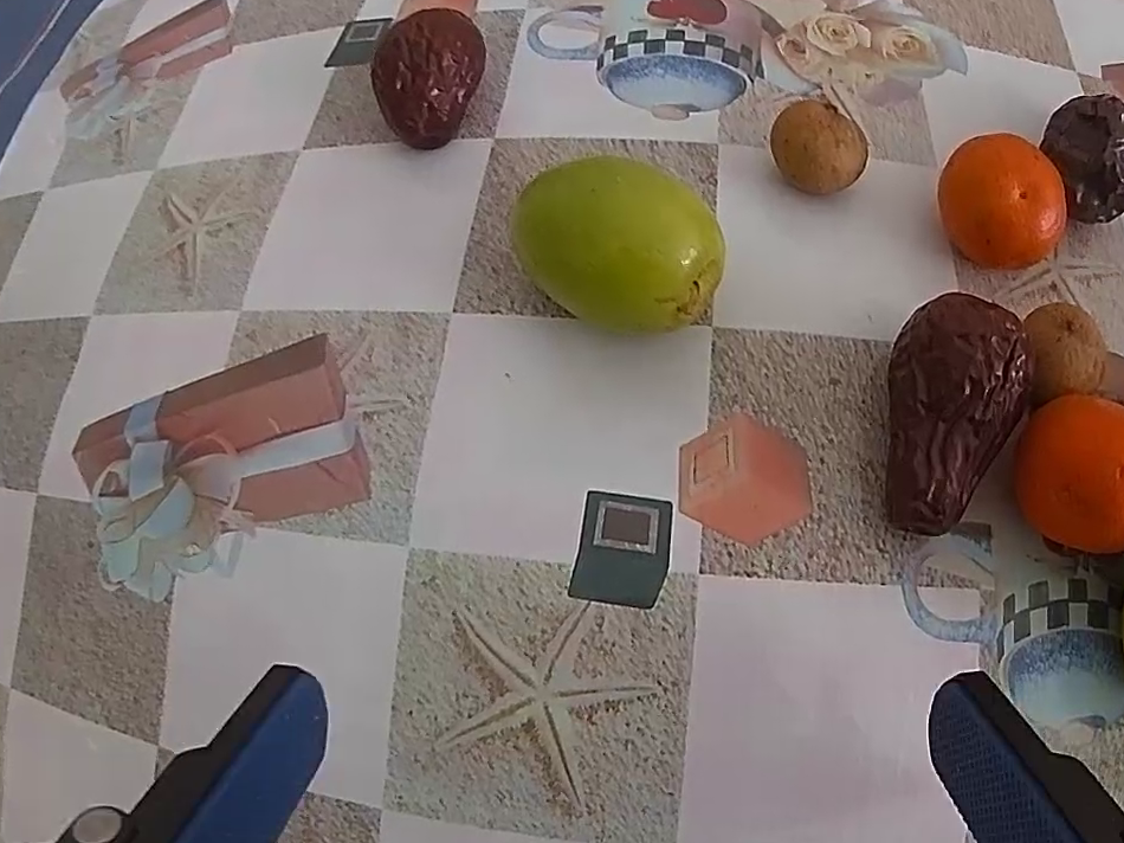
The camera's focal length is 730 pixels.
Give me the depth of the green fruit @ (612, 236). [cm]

The green fruit @ (612, 236) sits about 15.0 cm away.

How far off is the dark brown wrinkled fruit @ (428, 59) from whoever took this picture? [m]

Somewhere near 0.182 m.

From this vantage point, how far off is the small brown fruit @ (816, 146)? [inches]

6.7 in.

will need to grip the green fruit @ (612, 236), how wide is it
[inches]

I'd say 2.0 in.

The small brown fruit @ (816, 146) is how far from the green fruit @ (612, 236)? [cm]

I'd say 6.6 cm.

